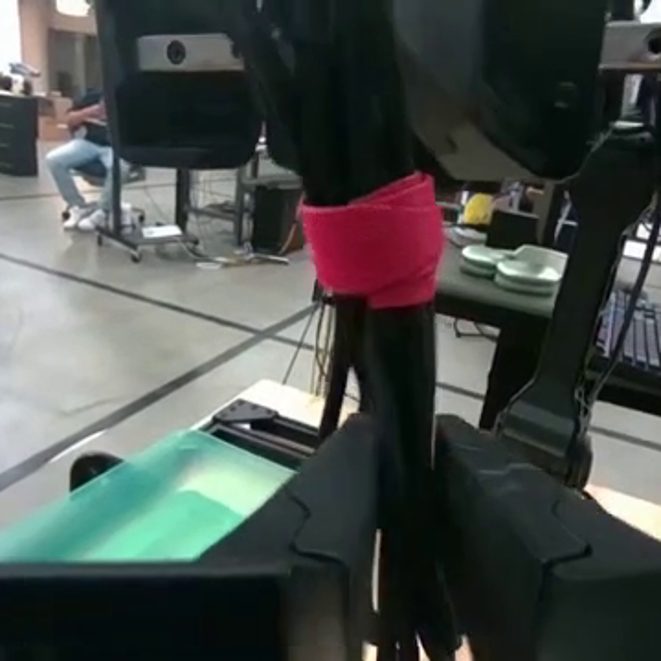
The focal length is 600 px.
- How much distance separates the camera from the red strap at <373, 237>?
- 8.5 cm.
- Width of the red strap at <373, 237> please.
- 2.0 cm.
